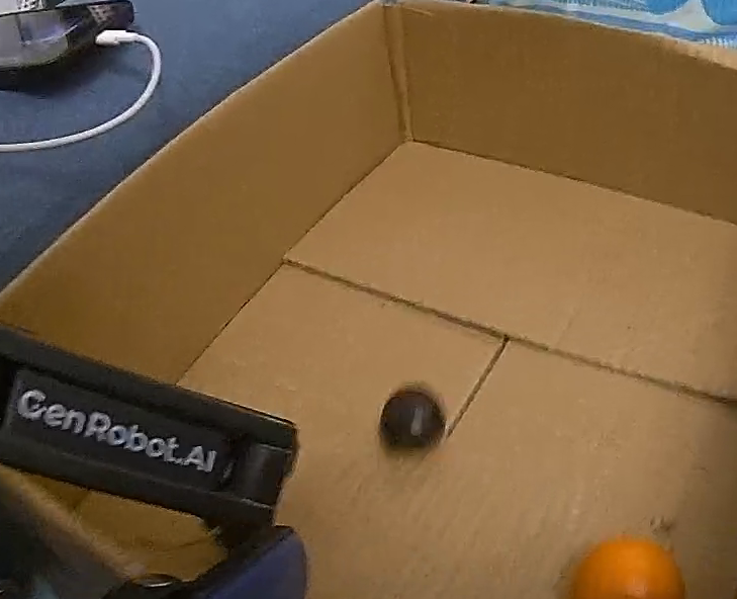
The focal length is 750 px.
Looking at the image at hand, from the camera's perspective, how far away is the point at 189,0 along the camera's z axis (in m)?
0.433

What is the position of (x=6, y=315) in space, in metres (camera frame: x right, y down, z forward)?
(-0.142, 0.003, 0.271)

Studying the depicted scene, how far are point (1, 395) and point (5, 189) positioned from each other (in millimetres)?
246

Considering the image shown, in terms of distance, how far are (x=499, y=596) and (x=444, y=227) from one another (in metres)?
0.216

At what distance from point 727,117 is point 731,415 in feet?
0.513

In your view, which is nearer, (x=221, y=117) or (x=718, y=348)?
(x=718, y=348)

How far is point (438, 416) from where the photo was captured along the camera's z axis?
31.1 cm

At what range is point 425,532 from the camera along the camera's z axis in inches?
11.11

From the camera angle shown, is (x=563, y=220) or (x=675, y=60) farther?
(x=563, y=220)

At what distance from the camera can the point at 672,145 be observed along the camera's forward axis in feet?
1.237

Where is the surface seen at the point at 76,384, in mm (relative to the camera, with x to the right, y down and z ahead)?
(-50, 13, 122)

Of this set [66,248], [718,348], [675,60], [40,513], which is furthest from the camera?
[675,60]

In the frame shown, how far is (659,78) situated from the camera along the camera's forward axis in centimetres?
35.8

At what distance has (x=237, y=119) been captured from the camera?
0.356 metres

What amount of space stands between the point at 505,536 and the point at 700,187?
0.744 feet

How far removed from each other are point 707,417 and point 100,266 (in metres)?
0.264

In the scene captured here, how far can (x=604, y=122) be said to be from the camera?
1.298 ft

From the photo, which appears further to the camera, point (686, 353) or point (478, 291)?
point (478, 291)

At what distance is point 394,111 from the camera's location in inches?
18.41

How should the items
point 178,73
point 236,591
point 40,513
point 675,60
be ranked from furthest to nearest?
point 178,73, point 675,60, point 40,513, point 236,591

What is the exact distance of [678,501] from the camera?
0.269 meters

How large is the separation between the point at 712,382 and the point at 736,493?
0.057 meters

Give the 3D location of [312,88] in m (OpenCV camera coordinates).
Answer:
(-0.033, -0.112, 0.397)
